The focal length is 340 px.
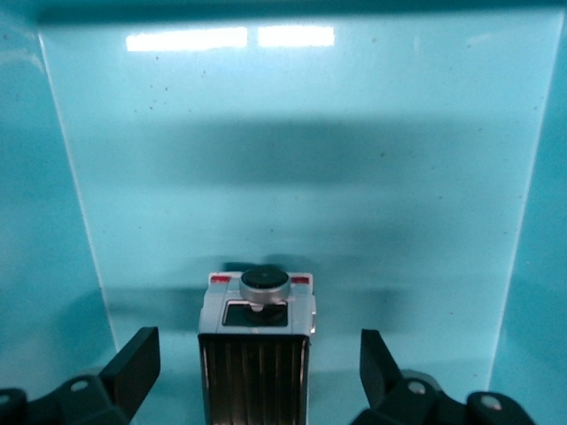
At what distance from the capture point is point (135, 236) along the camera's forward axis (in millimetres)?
172

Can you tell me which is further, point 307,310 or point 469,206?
point 469,206

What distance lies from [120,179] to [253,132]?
0.222 ft

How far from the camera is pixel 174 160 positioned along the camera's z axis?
0.522ft

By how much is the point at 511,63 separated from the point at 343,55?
0.07 m

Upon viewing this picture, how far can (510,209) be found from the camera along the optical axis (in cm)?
16.8

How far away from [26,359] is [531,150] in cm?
23.5

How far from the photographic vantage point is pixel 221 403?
14.4cm

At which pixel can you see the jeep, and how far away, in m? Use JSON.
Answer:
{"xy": [256, 354], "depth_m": 0.136}

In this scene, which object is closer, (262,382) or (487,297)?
(262,382)

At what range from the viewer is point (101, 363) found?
0.18 m

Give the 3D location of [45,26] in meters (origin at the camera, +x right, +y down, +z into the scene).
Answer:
(-0.098, -0.077, 0.139)

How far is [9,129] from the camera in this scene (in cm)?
12.7

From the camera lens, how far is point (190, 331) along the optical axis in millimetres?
191

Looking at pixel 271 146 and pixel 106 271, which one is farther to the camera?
pixel 106 271

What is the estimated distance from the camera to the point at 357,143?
15.7 cm

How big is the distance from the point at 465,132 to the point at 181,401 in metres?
0.22

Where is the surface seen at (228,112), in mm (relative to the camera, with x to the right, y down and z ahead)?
(-26, -45, 152)
